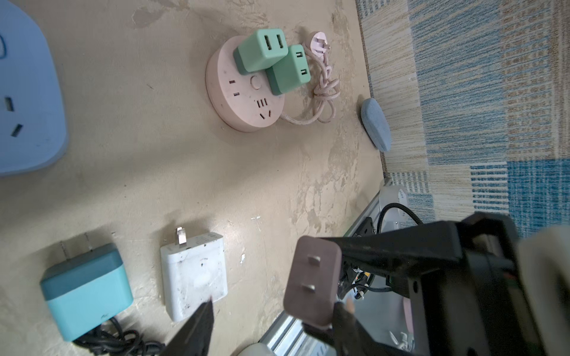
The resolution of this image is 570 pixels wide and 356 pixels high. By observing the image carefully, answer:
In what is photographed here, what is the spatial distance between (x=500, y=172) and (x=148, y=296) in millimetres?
703

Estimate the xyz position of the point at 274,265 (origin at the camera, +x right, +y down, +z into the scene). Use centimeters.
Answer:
(-0.1, 12.5, 29.0)

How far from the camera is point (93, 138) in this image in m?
0.16

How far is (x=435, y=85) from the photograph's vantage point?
48.8cm

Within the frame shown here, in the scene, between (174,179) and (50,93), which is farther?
(174,179)

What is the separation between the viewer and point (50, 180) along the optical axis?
0.463ft

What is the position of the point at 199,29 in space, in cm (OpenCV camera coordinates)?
(-8.1, -14.3, 21.2)

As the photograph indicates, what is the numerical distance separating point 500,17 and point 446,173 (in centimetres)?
32.1

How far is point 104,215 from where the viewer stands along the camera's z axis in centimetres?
16.2

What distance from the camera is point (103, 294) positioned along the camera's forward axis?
5.59 inches

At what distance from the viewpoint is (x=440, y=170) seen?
544 mm

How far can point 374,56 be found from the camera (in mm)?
548

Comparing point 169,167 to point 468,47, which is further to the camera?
point 468,47

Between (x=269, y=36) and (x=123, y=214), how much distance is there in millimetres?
209

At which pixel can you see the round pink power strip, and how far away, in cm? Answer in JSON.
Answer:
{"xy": [243, 89], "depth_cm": 22.8}

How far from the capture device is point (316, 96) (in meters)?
0.35

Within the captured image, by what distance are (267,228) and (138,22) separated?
0.25m

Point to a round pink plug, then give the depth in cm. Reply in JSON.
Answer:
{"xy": [320, 44], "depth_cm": 35.4}
